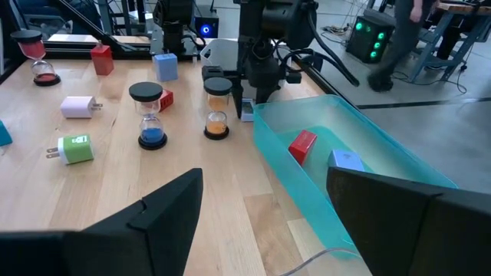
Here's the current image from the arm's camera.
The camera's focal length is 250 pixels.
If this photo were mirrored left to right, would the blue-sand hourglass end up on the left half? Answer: no
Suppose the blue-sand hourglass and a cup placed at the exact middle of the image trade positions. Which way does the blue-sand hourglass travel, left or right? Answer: right
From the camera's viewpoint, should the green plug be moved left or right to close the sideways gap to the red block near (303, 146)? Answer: right
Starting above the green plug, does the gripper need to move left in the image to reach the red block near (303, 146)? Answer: no
